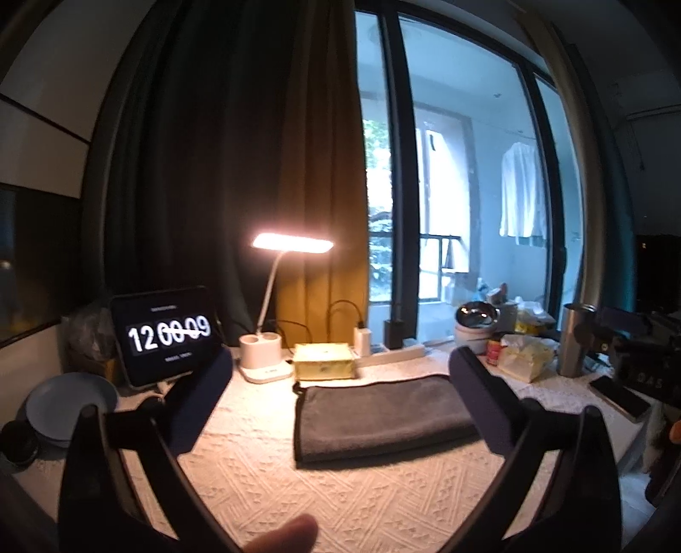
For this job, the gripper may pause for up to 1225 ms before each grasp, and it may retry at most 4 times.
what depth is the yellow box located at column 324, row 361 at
It's 49.0 centimetres away.
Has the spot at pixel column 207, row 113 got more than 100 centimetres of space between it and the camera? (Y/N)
N
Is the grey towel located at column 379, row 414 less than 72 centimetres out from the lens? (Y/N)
Y
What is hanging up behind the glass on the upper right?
A white piece of clothing
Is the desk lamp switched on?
Yes, it's glowing.
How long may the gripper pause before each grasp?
Up to 1225 ms
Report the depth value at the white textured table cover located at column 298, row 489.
Roughly 21.5 centimetres from the viewpoint.
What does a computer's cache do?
Keeps often-used data ready for quick access
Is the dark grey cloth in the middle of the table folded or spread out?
The dark grey cloth is folded into a neat rectangle.
